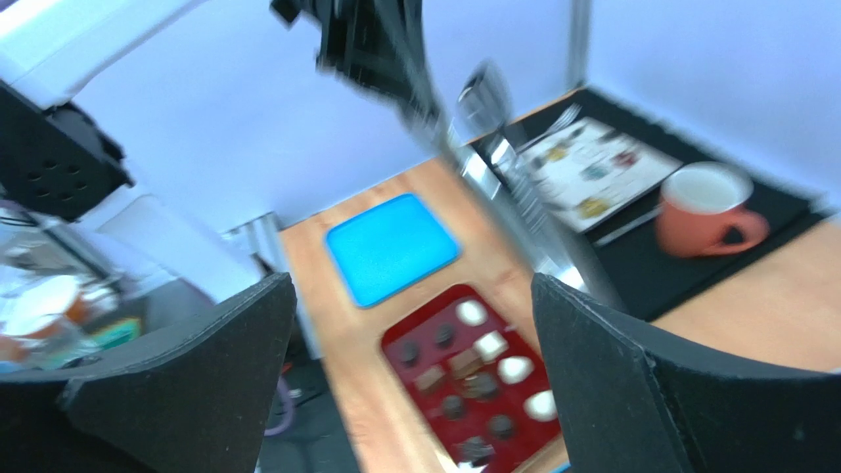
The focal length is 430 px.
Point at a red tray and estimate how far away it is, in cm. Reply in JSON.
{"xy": [416, 329], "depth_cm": 57.8}
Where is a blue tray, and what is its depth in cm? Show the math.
Pixel: (392, 245)
Endpoints: (341, 273), (437, 220)
Size in pixels = sqrt((437 - 341)^2 + (273 - 220)^2) = 110 px
Actual size ≈ 17.9 cm
Depth = focal length * actual size / size in pixels = 430 * 17.9 / 110 = 70.0 cm
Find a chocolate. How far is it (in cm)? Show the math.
Pixel: (465, 363)
Endpoints: (451, 370), (480, 356)
Size in pixels = sqrt((480 - 451)^2 + (370 - 356)^2) = 32 px
Actual size ≈ 4.1 cm
Depth = focal length * actual size / size in pixels = 430 * 4.1 / 32 = 55.1 cm
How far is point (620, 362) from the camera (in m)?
0.09
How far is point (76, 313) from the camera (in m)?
0.73
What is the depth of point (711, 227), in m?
0.52
